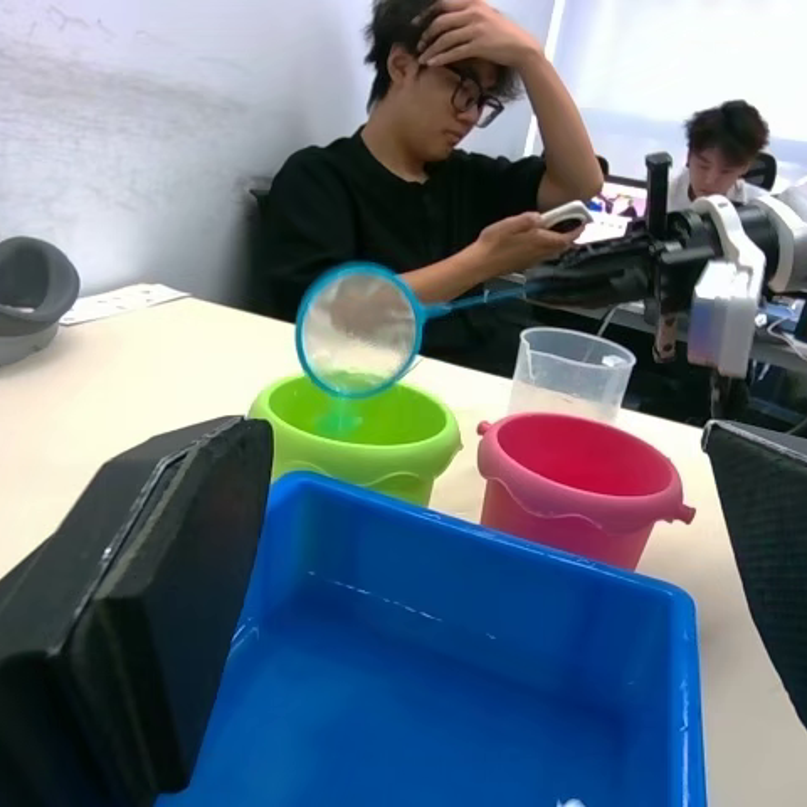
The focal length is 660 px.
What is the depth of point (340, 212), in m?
0.927
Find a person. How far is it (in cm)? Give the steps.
Pixel: (421, 187)
Edges: (283, 165), (585, 131)
Size in pixels = sqrt((585 - 283)^2 + (165 - 131)^2) = 304 px
Physical size: about 42.9 cm
Distance from the camera = focal length * physical size / size in pixels = 660 * 42.9 / 304 = 93.1 cm
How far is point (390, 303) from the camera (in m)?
0.352
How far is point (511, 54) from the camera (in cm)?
85.0
